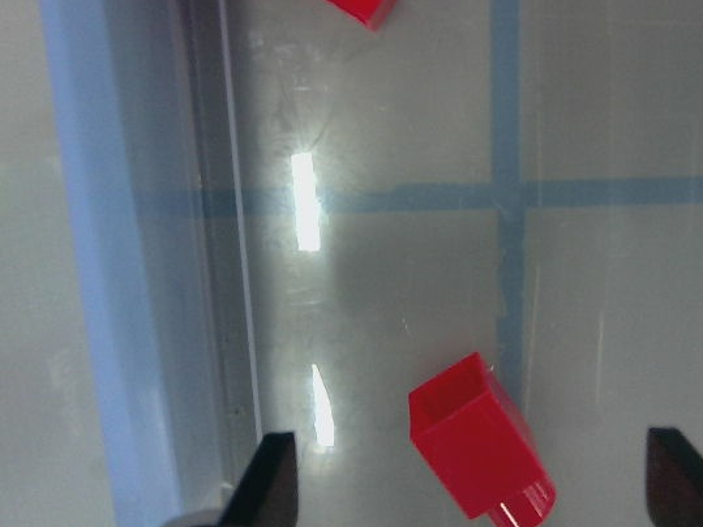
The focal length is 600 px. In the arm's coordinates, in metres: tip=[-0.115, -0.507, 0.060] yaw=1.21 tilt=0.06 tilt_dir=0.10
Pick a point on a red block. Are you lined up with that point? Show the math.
Red block: at (471, 432)
Going straight down, the gripper lands at: (448, 345)
Offset right in the image ≈ 0.004 m
Offset up in the image ≈ -0.013 m
Image right, in the arm's axes = (cos(yaw), sin(yaw)) = (cos(1.21), sin(1.21)) = (0.353, 0.936)
Image up, in the arm's axes = (-sin(yaw), cos(yaw)) = (-0.936, 0.353)
Move = offset right × image right + offset up × image up = 0.004 × (0.353, 0.936) + (-0.013) × (-0.936, 0.353) = (0.014, -0.001) m
Goal = tip + move = (-0.115, -0.507) + (0.014, -0.001) = (-0.101, -0.508) m
Distance to move = √(0.014² + (-0.001)²) = 0.014 m
Lined up (within 0.02 m)? 0.014 < 0.02, so yes
